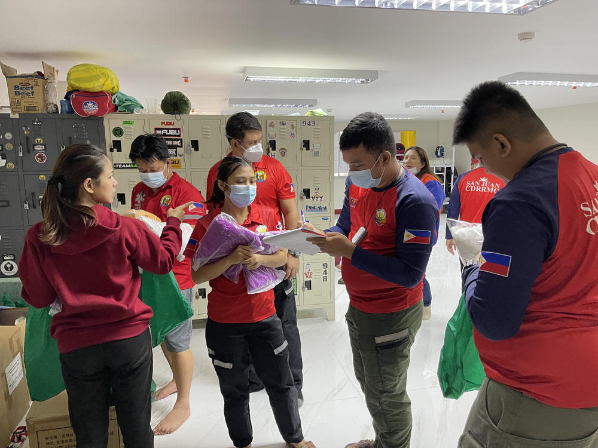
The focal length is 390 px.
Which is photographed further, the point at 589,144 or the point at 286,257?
the point at 589,144

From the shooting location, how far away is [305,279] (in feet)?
13.1

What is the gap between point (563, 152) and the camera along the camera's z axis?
3.11ft

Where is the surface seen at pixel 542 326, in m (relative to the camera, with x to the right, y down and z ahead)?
(0.59, 0.25, 0.95)

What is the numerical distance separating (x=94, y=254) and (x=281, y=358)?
3.03 ft

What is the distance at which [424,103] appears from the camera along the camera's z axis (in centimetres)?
845

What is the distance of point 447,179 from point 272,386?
12.2m

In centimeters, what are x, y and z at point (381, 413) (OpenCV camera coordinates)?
(35, 81, 166)

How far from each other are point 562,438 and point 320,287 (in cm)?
309

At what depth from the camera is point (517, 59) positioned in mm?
4805

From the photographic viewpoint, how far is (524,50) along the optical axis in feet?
14.4

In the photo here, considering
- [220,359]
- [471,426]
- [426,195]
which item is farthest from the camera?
[220,359]

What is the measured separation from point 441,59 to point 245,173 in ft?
13.2

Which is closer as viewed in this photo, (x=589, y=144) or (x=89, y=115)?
(x=89, y=115)

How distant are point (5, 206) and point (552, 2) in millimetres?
4970

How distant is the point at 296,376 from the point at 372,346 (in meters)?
1.04

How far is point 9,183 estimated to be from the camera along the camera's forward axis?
3.71 metres

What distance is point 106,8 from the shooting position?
2934 mm

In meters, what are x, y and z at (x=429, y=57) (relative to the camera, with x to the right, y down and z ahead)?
(1.57, -2.01, 4.71)

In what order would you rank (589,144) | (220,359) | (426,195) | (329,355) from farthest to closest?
(589,144), (329,355), (220,359), (426,195)

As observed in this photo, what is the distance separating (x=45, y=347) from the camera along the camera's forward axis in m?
1.71

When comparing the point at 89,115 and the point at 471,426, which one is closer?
the point at 471,426

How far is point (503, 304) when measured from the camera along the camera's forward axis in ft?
3.05
